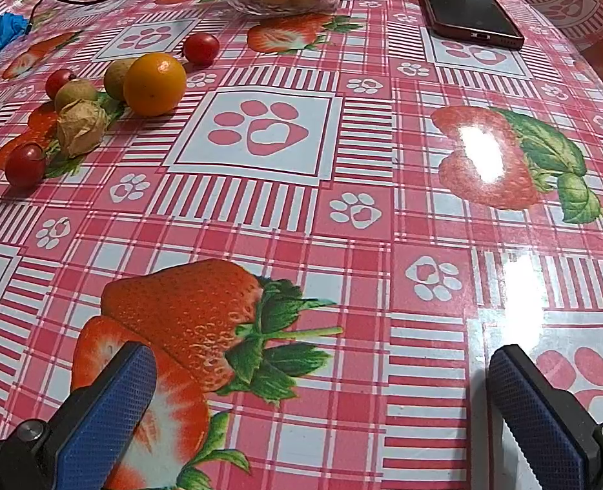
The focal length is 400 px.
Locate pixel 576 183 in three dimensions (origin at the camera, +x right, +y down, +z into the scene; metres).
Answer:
(0.129, -0.028, 0.153)

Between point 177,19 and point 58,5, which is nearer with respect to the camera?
point 177,19

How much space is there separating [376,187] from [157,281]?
9.0 centimetres

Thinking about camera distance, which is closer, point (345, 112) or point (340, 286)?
point (340, 286)

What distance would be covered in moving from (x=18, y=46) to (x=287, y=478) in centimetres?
46.6

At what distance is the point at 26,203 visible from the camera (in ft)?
0.53

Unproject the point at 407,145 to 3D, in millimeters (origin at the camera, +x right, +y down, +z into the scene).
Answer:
(47, -45, 171)

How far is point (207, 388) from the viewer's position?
0.357 ft

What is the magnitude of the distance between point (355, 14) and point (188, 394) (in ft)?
0.95

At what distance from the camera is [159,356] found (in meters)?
0.12

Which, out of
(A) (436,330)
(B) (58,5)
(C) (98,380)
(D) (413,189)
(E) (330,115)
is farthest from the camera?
(B) (58,5)

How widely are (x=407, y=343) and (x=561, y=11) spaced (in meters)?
0.38

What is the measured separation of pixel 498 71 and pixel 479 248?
6.15 inches

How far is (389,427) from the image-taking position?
3.95 inches

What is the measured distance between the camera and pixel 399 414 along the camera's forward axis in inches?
4.03

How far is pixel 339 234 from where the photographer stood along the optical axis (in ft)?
0.47

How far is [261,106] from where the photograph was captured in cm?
19.2

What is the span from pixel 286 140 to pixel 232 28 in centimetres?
15.3

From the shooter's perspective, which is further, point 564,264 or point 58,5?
point 58,5

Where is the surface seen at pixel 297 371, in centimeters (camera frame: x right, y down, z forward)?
(-0.1, 3.7, 11.2)

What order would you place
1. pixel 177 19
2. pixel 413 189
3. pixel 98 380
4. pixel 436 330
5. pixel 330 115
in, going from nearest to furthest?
pixel 98 380
pixel 436 330
pixel 413 189
pixel 330 115
pixel 177 19

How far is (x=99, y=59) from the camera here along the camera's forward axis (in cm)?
25.3

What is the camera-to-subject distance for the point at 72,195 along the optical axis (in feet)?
0.53
